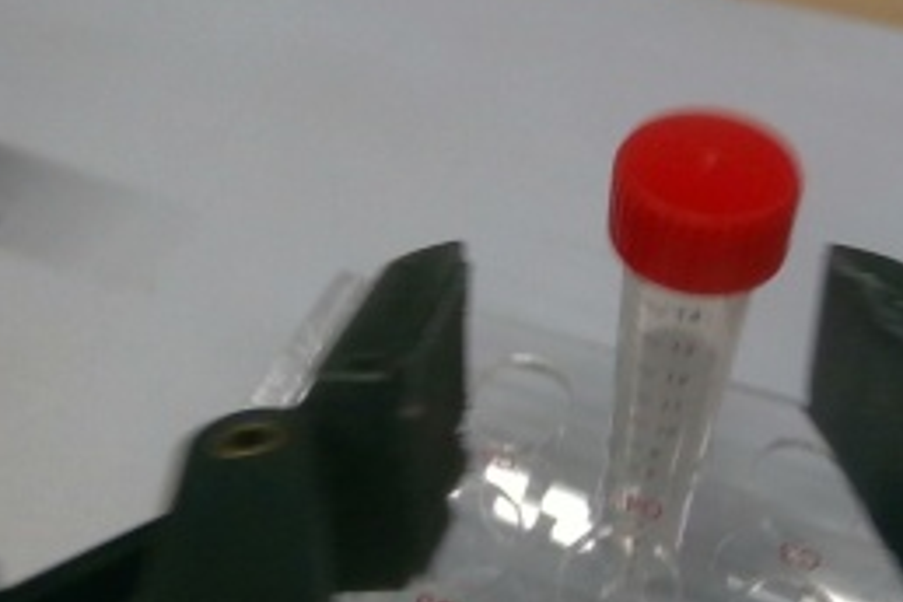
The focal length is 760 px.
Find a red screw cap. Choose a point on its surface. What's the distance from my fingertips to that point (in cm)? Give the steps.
Where the fingertips would meet: at (625, 306), depth ≈ 11.2 cm
Red screw cap: at (705, 201), depth ≈ 7.9 cm
Forward = object depth − fingertip depth = 7.9 − 11.2 = -3.3 cm
Right of the fingertips ≈ 0.6 cm
Down from the fingertips ≈ -1.3 cm
Straight-line distance = √(forward² + right² + down²) = √((-3.3)² + 0.6² + (-1.3)²) = 3.6 cm
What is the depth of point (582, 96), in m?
0.301
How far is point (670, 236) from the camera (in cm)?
8.0
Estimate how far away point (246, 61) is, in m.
0.314
